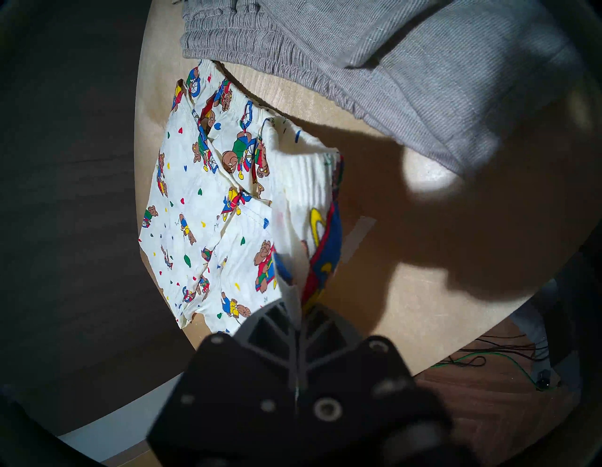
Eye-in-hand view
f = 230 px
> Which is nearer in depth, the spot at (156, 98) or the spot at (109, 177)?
spot at (156, 98)
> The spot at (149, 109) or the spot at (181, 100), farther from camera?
spot at (149, 109)
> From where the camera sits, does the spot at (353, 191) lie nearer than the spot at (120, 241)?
yes
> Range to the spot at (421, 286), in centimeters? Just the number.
14.3
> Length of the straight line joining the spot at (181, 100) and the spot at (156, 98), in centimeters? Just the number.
12.5
